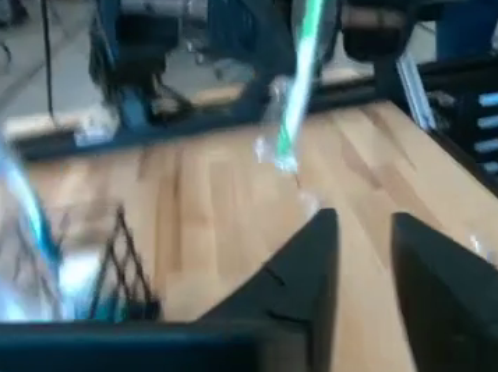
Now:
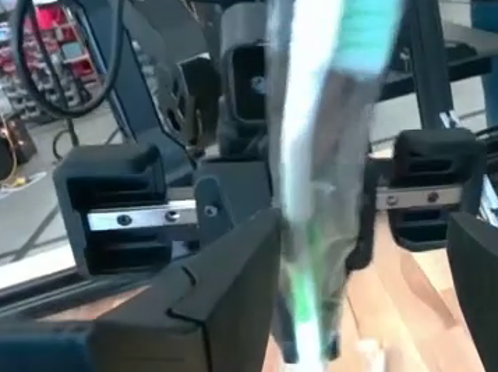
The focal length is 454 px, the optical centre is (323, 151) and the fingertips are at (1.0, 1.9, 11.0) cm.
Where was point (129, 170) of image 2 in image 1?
out of view
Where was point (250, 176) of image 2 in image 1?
out of view
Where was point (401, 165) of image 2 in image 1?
out of view
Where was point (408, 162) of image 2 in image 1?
out of view
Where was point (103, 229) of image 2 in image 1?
[132, 9]
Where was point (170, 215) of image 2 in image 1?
[185, 2]
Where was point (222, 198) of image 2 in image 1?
out of view
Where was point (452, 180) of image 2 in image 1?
[395, 8]
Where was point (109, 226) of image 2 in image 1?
[137, 7]
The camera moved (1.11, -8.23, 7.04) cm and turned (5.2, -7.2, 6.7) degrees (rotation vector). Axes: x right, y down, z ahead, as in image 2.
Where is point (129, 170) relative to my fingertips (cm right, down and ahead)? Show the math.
Same point in image 1: out of view, so can't triangulate
Depth: about 18.4 cm
Right of the camera = (x - centre x) * depth / focal length = (129 - 323) * 18.4 / 454 = -7.9 cm
Down from the camera = (y - centre y) * depth / focal length = (170 - 151) * 18.4 / 454 = 0.8 cm
From the fingertips = (right, down, depth) - fingertips = (-7.9, 0.8, 18.4) - (1.0, 1.9, 11.0) = (-8.9, -1.1, 7.4) cm
Would closing now pinch that exact spot? no
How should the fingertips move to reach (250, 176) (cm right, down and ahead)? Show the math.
Same point in image 1: out of view, so can't triangulate
Depth: about 18.3 cm
Right of the camera = (x - centre x) * depth / focal length = (250 - 323) * 18.3 / 454 = -2.9 cm
Down from the camera = (y - centre y) * depth / focal length = (176 - 151) * 18.3 / 454 = 1.0 cm
From the fingertips = (right, down, depth) - fingertips = (-2.9, 1.0, 18.3) - (1.0, 1.9, 11.0) = (-3.9, -0.9, 7.3) cm
Would closing now pinch that exact spot? no
